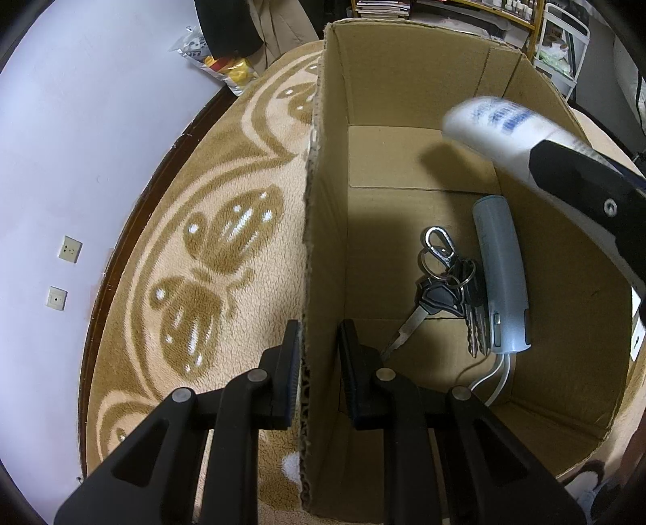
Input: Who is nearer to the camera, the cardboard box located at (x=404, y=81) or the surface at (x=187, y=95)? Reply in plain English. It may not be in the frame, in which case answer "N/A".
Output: The cardboard box located at (x=404, y=81).
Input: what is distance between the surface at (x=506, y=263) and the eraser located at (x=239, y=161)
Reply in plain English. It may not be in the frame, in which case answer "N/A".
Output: N/A
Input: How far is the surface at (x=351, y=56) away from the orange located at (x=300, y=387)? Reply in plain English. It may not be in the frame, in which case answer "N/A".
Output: N/A
